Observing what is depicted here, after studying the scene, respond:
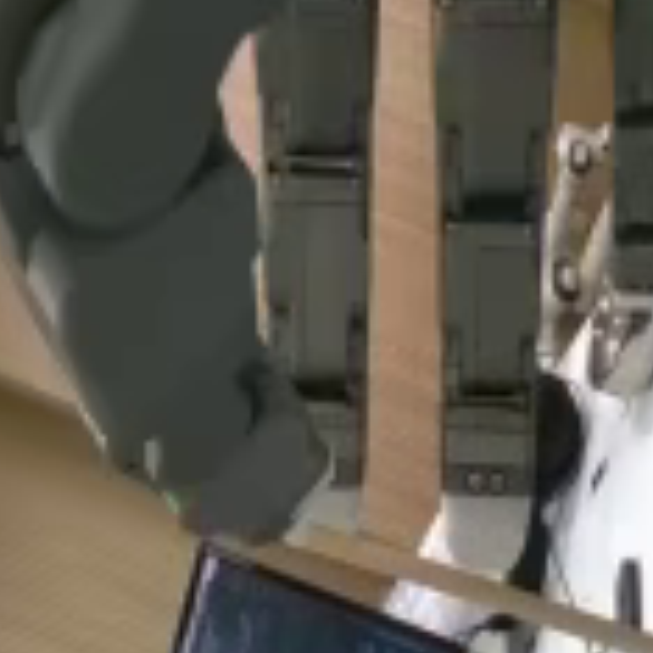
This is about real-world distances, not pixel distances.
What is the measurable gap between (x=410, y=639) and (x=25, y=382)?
206.9cm

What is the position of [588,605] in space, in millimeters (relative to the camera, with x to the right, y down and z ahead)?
(255, 205, 705)

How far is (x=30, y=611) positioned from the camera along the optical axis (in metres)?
2.58

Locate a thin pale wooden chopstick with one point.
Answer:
(622,639)

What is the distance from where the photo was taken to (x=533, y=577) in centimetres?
85.3

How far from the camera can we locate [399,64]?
3.20 meters

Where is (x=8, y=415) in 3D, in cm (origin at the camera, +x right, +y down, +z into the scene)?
(-106.0, 23.7, 275.3)

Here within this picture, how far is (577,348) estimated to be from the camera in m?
1.02

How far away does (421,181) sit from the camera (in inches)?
119.81

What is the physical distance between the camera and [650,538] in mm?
595

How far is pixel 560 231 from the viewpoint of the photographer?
2.64 m

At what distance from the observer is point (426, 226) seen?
2.98 metres

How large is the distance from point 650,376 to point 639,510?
0.323ft

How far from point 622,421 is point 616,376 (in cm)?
8.6
